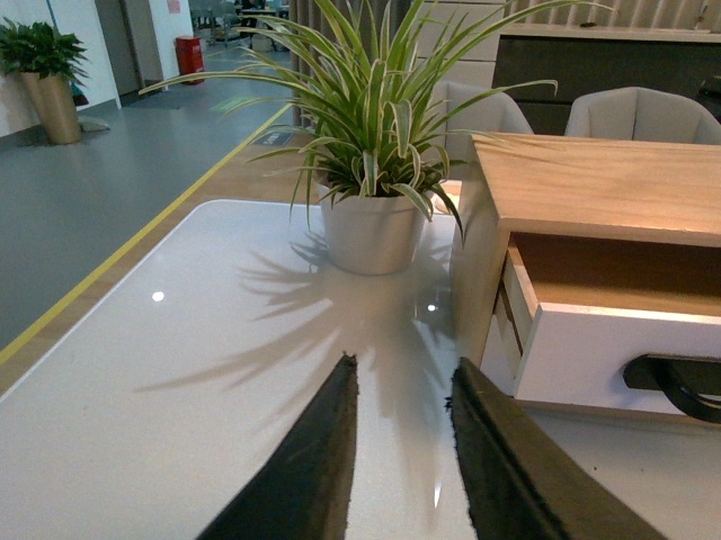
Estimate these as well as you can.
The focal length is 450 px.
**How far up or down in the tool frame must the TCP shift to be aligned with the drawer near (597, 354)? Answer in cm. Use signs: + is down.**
10.9

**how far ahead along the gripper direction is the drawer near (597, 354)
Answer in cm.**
13.6

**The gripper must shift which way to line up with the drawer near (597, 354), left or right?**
right

